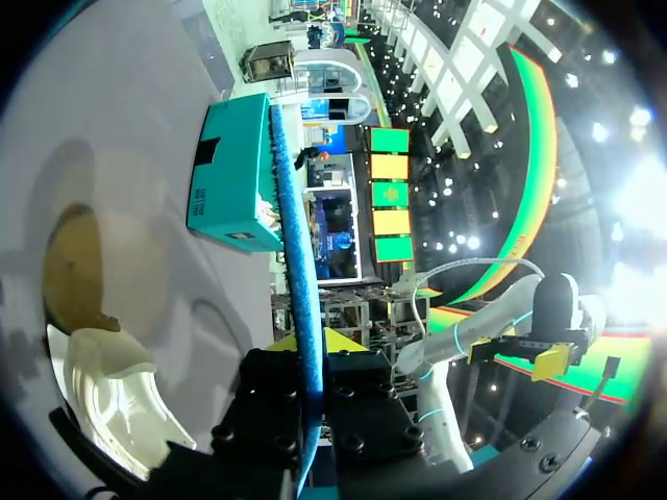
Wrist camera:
(1) How far away does the point at column 232, row 353 sit from the point where this was shot? (in m)
Solution: Maybe 0.48 m.
(2) Tell me which of the point at column 370, row 340 and the point at column 208, row 295 is more distant from the lens.
Solution: The point at column 370, row 340 is the farther one.
(3) Tell me which of the point at column 334, row 273 and the point at column 186, row 217 is more distant from the lens.
Solution: I'd go with the point at column 334, row 273.
(4) Distance from the point at column 334, row 273 to the point at column 186, row 217? (in m)
Solution: approx 7.03 m
(5) From the point at column 414, row 167, how far is the point at column 232, row 353? (in m)
Solution: Looks like 8.53 m.
